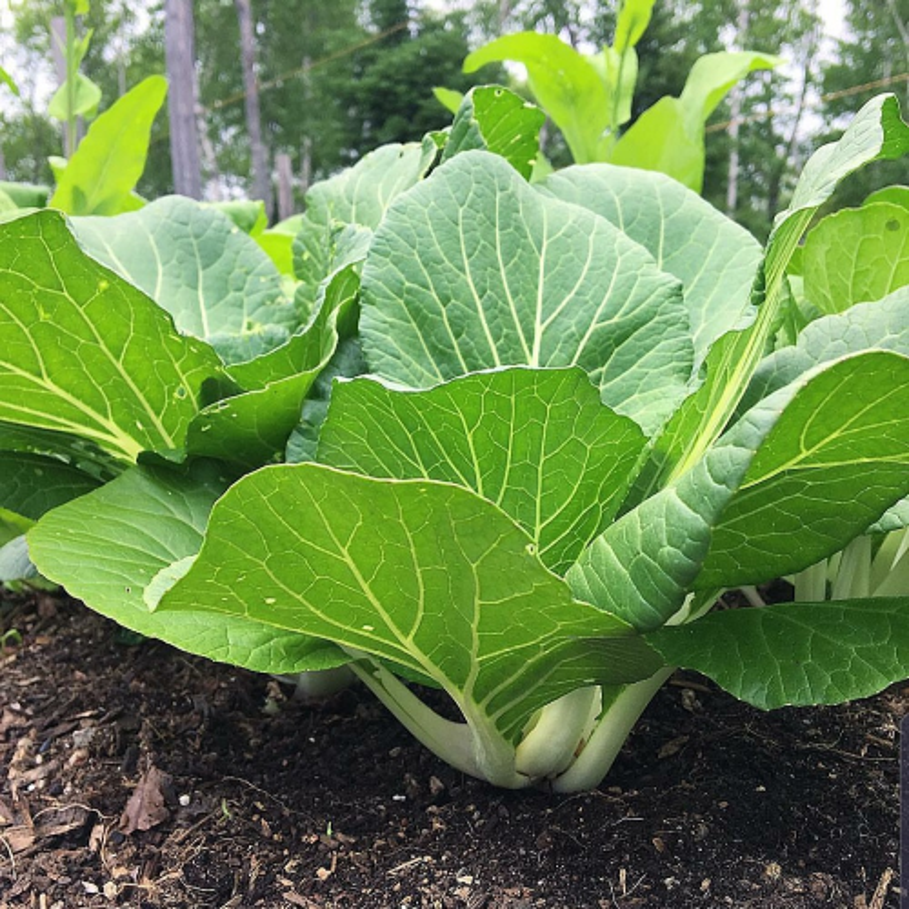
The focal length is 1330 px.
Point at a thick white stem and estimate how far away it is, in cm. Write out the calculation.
Location: (446, 733)
Opposite edges: (351, 666), (526, 786)
Size in pixels = sqrt((526 - 351)^2 + (786 - 666)^2) = 212 px
Physical size ≈ 7.6 cm
Depth = focal length * physical size / size in pixels = 1330 * 7.6 / 212 = 47.7 cm
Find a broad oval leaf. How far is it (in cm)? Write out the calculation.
Location: (406, 588)
Opposite edges: (209, 522), (653, 668)
Size in pixels = sqrt((653 - 209)^2 + (668 - 522)^2) = 467 px
Physical size ≈ 13.9 cm
Depth = focal length * physical size / size in pixels = 1330 * 13.9 / 467 = 39.6 cm
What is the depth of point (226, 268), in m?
0.563
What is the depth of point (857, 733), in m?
0.502
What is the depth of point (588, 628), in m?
0.399
